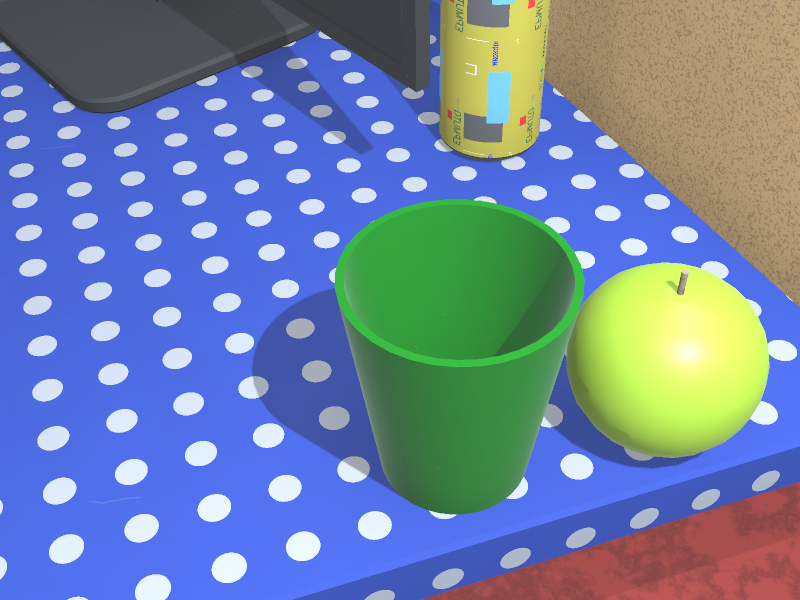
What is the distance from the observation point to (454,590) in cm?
141.2

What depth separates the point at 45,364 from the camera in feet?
1.46

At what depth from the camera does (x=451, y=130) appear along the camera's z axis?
0.54 m

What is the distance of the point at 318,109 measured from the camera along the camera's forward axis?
22.95 inches

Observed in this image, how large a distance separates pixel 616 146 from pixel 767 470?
0.676ft

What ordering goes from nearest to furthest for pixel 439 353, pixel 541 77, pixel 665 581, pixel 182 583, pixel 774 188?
1. pixel 182 583
2. pixel 439 353
3. pixel 774 188
4. pixel 541 77
5. pixel 665 581

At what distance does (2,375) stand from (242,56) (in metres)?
0.26

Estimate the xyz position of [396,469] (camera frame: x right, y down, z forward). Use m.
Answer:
(-0.001, 0.061, 0.377)

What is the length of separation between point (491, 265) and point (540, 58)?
171 mm

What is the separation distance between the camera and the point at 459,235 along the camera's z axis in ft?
1.24

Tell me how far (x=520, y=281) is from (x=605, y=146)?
201 mm

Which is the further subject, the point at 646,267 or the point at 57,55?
the point at 57,55

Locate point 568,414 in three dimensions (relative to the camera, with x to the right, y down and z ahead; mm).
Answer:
(67, 46, 419)

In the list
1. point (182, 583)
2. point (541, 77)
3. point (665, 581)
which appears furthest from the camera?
point (665, 581)

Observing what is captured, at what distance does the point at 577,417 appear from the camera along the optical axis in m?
0.42

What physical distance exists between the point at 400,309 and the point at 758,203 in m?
0.18

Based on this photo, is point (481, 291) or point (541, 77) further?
point (541, 77)

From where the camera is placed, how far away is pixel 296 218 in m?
0.51

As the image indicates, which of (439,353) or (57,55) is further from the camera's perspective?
(57,55)

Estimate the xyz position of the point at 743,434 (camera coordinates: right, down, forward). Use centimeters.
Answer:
(13.5, 5.3, 41.0)

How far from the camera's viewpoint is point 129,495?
1.293 ft

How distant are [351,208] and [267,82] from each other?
0.424 ft

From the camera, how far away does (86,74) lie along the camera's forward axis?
0.59 metres
